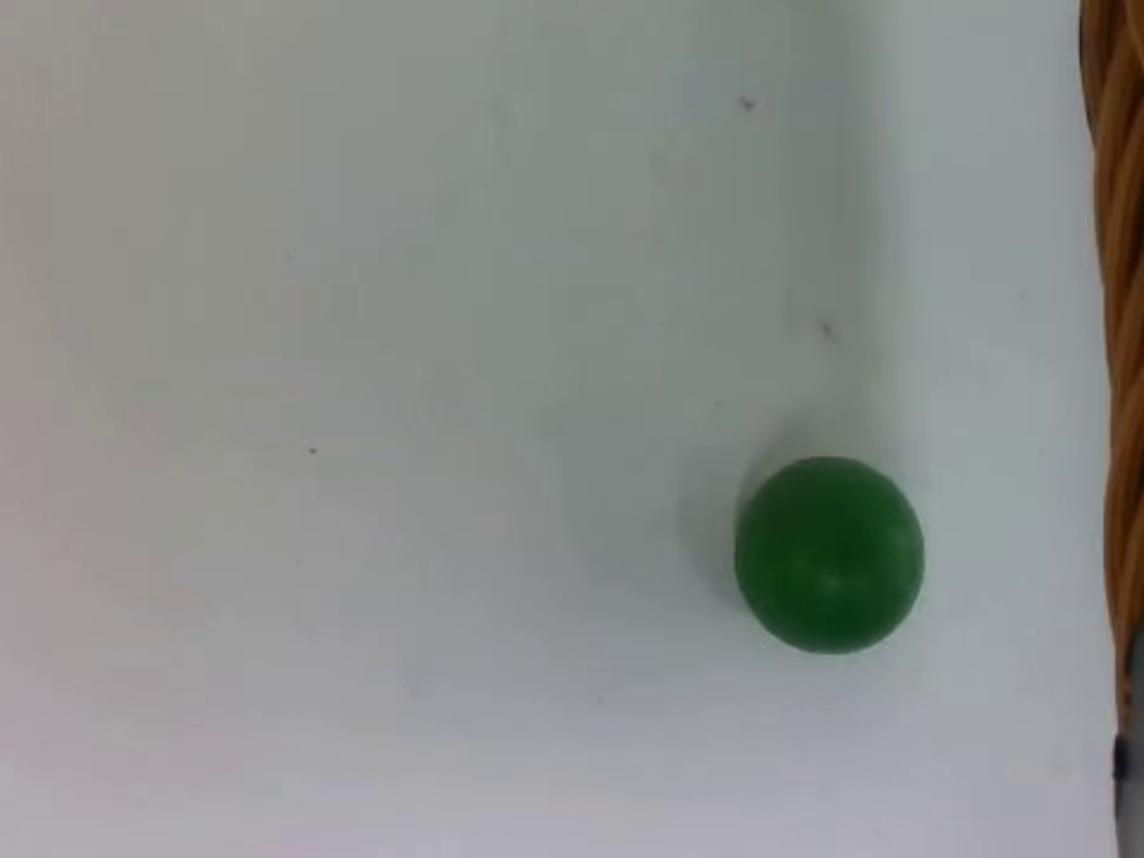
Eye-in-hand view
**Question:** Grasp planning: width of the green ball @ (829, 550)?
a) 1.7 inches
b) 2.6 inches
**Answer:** a)

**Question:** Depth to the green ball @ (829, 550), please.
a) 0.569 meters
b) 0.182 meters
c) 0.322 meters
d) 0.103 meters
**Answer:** c)

